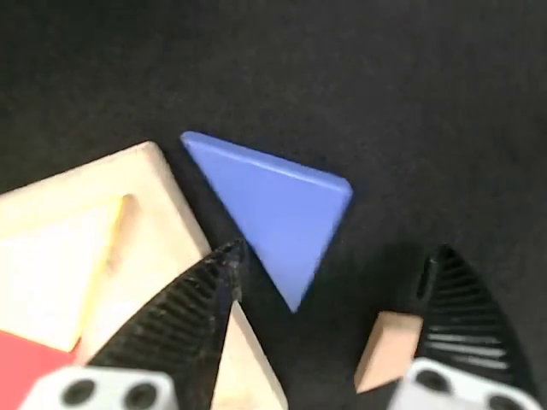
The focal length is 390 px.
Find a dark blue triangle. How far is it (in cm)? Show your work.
Location: (278, 206)
Edges: (236, 224), (319, 170)
Size in pixels = √((319 - 236)² + (224 - 170)²) = 99 px
True size ≈ 3.1 cm
Distance from the camera = focal length × true size / size in pixels = 390 × 3.1 / 99 = 12.2 cm
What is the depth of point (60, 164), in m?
0.116
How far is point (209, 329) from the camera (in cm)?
9.2
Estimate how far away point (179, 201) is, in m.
0.120
